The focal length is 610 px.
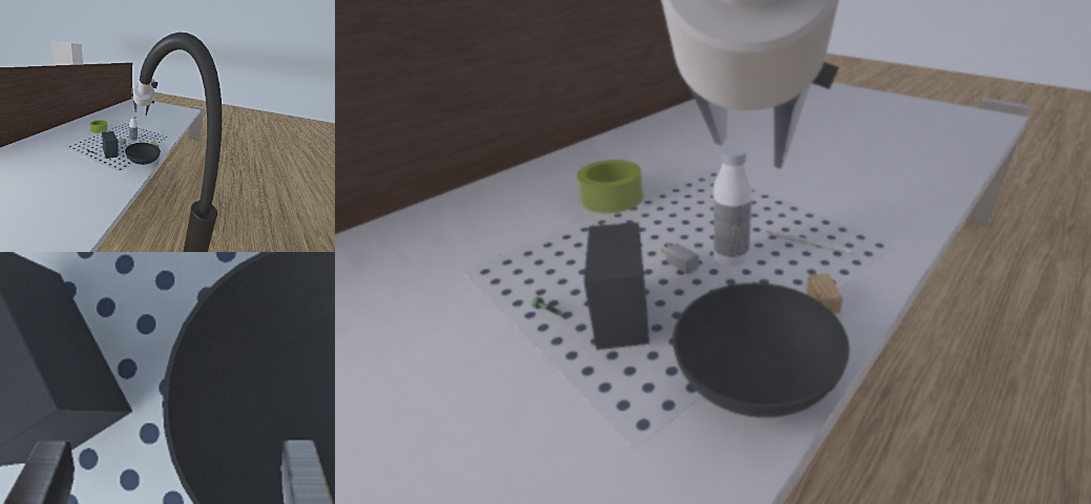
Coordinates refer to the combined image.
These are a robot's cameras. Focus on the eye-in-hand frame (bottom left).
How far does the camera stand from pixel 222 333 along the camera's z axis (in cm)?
35.3

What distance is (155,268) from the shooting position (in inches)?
15.62

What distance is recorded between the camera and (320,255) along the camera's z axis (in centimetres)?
32.4

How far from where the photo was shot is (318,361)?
0.355 metres

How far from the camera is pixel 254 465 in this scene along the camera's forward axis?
1.170 feet

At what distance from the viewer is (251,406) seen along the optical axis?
1.197 ft

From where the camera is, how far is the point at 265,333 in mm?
360

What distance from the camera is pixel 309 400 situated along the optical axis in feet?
1.166

